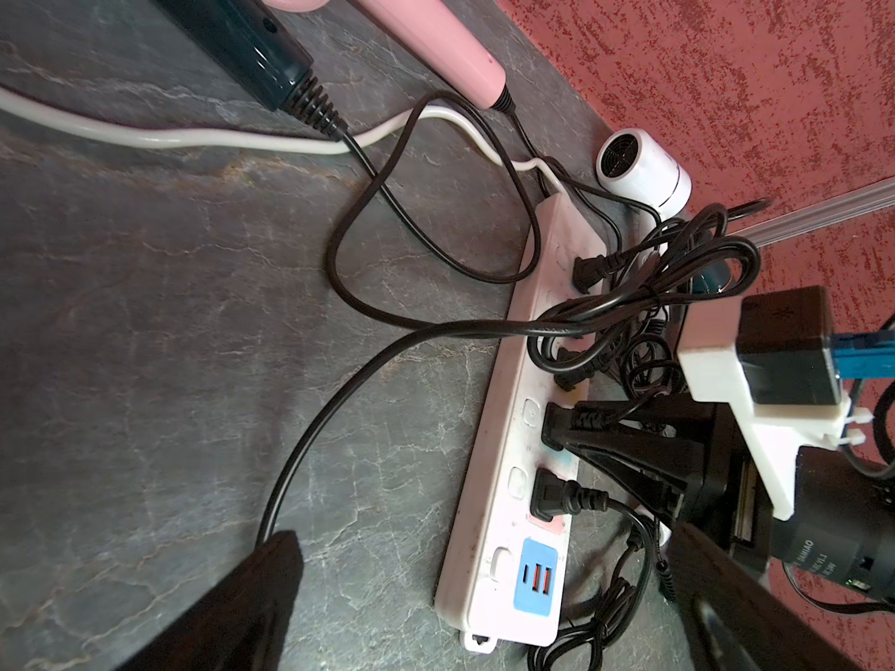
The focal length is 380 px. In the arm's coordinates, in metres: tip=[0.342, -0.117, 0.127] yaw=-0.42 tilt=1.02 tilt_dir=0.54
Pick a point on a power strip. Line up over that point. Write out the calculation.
Power strip: at (504, 562)
Spot straight below the gripper: (314, 507)
Error right in the picture ≈ 0.096 m
Error up in the picture ≈ -0.032 m
Picture right, in the arm's axes = (cos(yaw), sin(yaw)) = (cos(-0.42), sin(-0.42)) = (0.913, -0.408)
Picture up, in the arm's axes = (-sin(yaw), cos(yaw)) = (0.408, 0.913)
Move = error right * picture right + error up * picture up = 0.096 * (0.913, -0.408) + (-0.032) * (0.408, 0.913) = (0.075, -0.068) m
New position = tip + move = (0.342, -0.117) + (0.075, -0.068) = (0.417, -0.185) m
Length of the move = sqrt(0.075^2 + (-0.068)^2) = 0.101 m
Lined up before the move (within 0.02 m)? 0.101 >= 0.02, so no
